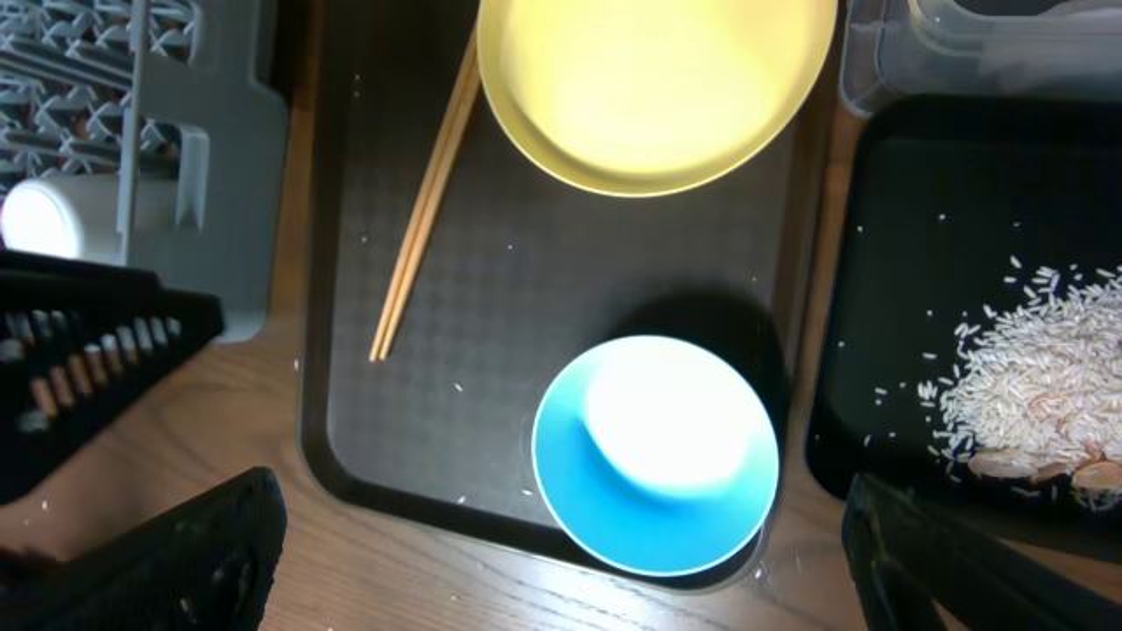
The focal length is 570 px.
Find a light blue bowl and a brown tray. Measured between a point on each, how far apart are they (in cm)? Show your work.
Light blue bowl: pixel (656, 535), depth: about 30.2 cm
Brown tray: pixel (567, 269), depth: about 33.4 cm
Gap across the image: about 15.2 cm
Depth gap = 33.4 - 30.2 = 3.2 cm
Total distance = sqrt(gap across the image^2 + depth gap^2) = sqrt(15.2^2 + 3.2^2) = 15.5 cm
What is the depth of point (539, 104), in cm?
33.0
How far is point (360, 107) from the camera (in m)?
0.367
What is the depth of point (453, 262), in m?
0.354
